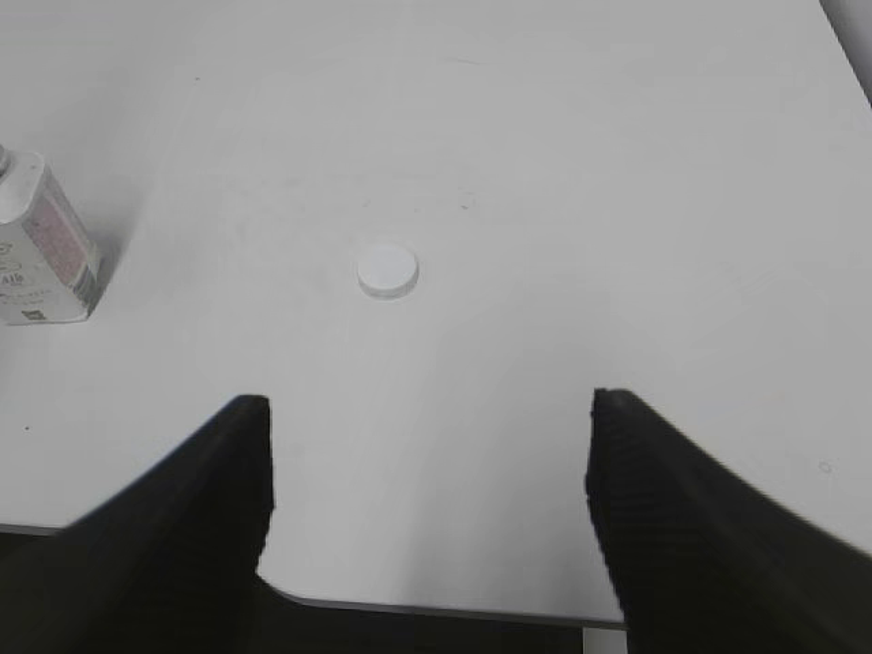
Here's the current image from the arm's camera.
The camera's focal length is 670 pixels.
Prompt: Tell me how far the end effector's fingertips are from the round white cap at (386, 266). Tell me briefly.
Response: Approximately 0.32 metres.

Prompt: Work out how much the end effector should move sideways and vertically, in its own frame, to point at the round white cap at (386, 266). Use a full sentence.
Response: It's 0.02 metres to the left and 0.09 metres down in the gripper's frame.

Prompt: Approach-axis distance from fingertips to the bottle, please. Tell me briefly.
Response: Still 0.25 metres.

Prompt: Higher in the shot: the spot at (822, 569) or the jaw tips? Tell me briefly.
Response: The jaw tips are higher in the shot.

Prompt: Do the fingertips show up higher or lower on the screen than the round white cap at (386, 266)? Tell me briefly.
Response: In the image, the fingertips appear lower than the round white cap at (386, 266).

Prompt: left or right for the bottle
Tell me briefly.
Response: It's left for the bottle.

